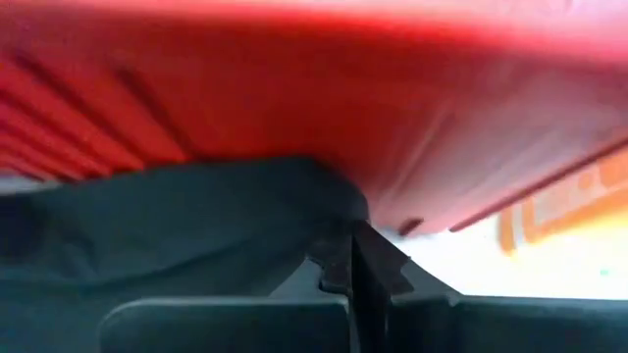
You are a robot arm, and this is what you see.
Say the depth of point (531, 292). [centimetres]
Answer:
21.8 cm.
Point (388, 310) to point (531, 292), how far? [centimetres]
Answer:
21.3 cm.
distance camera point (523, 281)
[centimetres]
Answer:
22.1 cm.
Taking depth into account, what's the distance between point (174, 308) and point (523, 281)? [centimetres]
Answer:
25.3 cm.
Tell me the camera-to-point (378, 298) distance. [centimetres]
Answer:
6.8 cm.
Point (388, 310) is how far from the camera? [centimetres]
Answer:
6.1 cm.
